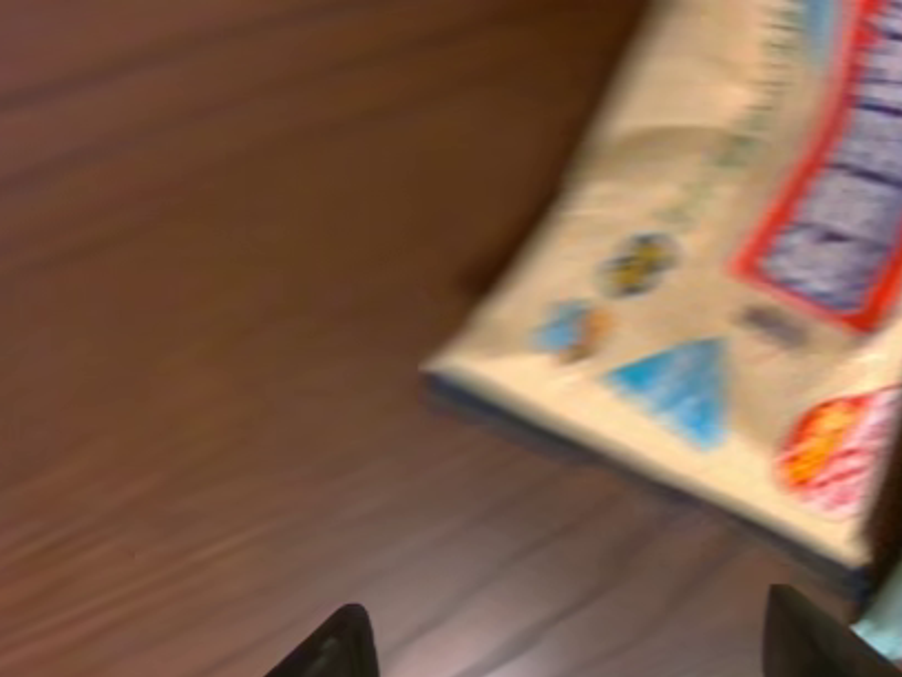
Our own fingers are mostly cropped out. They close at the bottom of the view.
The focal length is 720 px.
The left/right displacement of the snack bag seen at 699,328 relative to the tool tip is four centimetres to the right.
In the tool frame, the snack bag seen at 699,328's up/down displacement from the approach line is one centimetre up.
